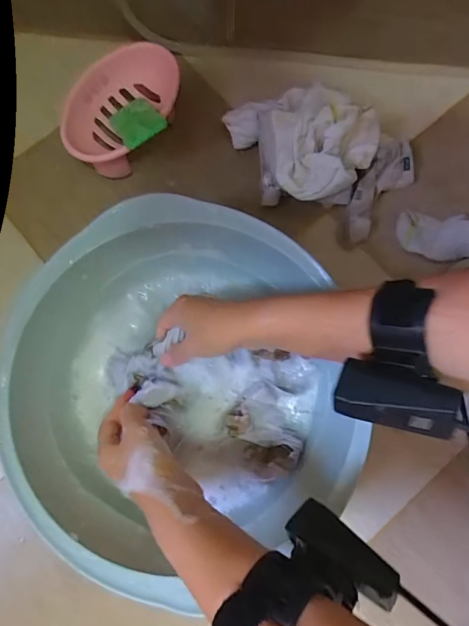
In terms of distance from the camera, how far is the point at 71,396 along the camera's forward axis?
1.395 ft

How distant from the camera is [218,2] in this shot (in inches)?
19.36

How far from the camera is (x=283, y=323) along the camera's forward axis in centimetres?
31.2

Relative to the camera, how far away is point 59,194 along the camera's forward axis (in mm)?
508

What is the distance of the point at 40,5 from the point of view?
1.779 feet

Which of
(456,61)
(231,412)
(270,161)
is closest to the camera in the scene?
(231,412)

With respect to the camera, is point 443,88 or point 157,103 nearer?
point 157,103

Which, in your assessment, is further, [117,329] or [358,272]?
[358,272]

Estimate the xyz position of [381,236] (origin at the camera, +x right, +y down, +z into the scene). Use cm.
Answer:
(17.4, -9.1, 49.5)

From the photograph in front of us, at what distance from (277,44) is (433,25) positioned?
19.4 centimetres

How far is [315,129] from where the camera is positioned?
1.434 ft

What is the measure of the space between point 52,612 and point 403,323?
18.00 inches

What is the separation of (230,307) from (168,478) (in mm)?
139

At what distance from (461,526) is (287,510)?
209 millimetres

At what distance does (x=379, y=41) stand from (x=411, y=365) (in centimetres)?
46.9

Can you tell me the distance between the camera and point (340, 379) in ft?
0.869

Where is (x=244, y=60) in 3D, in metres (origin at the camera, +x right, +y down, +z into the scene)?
(0.013, -0.329, 0.544)

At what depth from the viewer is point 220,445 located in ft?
1.345

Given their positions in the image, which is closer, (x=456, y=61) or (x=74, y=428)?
(x=74, y=428)

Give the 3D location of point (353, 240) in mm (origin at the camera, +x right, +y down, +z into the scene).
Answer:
(140, -85, 488)

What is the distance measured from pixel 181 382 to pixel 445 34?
51.3cm

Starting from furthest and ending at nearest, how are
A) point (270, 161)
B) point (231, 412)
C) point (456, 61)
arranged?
point (456, 61), point (270, 161), point (231, 412)

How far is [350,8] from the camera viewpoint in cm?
47.1
